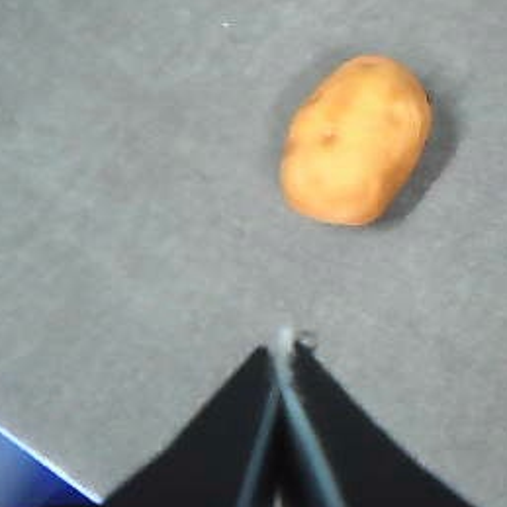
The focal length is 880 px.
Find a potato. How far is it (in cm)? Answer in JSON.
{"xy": [357, 136], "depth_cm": 40.6}
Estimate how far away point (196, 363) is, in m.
0.428
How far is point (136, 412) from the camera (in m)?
0.421
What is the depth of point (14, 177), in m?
0.488
